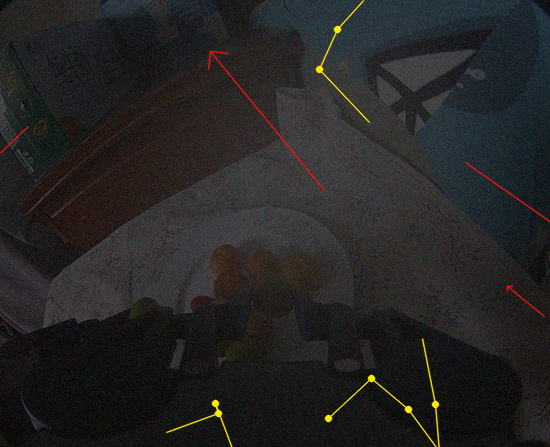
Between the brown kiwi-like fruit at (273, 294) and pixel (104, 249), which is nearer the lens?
the brown kiwi-like fruit at (273, 294)
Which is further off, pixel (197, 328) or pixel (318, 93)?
pixel (318, 93)
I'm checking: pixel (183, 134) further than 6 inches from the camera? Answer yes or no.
yes
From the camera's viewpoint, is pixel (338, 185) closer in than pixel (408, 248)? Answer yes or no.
no
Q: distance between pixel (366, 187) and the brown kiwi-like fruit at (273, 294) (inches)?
6.7 inches
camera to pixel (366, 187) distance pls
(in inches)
9.8 inches
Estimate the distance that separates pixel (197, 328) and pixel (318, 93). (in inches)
10.8 inches
